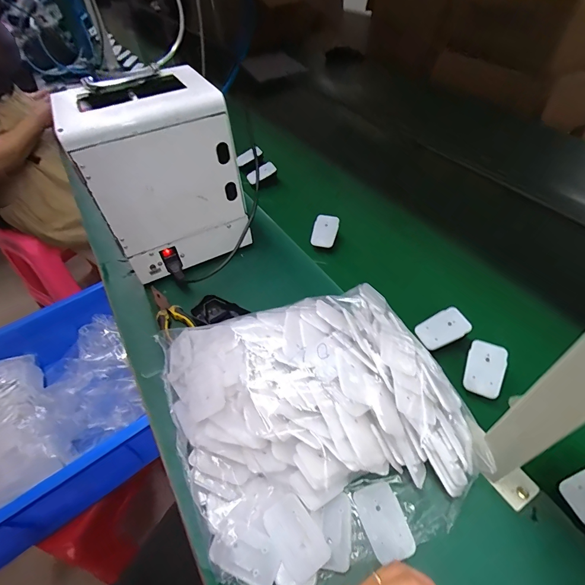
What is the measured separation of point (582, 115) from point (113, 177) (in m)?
1.651

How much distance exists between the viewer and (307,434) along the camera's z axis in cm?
35.7

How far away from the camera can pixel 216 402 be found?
1.232ft

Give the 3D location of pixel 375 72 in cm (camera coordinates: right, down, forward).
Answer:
(35.7, -94.1, 148.4)

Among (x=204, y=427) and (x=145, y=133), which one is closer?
(x=204, y=427)

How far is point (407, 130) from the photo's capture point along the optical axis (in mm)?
1638

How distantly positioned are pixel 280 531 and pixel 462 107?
169.8 centimetres

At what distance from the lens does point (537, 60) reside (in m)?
1.166

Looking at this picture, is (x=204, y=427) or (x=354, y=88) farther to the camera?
(x=354, y=88)

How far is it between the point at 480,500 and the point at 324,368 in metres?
0.217

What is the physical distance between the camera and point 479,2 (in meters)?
1.211

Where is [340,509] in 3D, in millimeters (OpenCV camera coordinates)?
(52, 232, 370)

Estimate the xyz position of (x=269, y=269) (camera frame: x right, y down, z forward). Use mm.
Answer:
(-46, -48, 703)

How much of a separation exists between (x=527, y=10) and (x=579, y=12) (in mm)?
170

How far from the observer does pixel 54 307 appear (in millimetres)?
740

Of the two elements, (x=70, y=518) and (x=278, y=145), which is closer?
(x=70, y=518)

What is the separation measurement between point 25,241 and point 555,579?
1592mm

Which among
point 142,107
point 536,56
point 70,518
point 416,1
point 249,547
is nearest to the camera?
point 249,547

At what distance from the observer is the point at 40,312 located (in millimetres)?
729

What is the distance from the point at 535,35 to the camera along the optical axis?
1146 mm

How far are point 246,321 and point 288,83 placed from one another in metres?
1.214

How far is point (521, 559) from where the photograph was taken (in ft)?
1.097

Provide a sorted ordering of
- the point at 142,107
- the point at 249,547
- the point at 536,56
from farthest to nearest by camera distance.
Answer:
the point at 536,56 → the point at 142,107 → the point at 249,547
